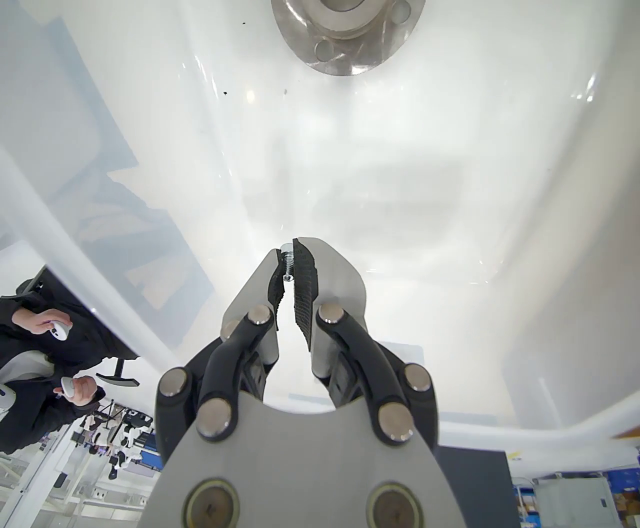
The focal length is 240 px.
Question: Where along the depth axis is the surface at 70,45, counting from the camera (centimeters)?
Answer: 10.8 centimeters or so.

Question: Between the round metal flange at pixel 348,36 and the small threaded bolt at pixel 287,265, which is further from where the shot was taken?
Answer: The farther one is the small threaded bolt.

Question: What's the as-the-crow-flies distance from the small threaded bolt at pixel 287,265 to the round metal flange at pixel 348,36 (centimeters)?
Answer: I'd say 9.7 centimeters.

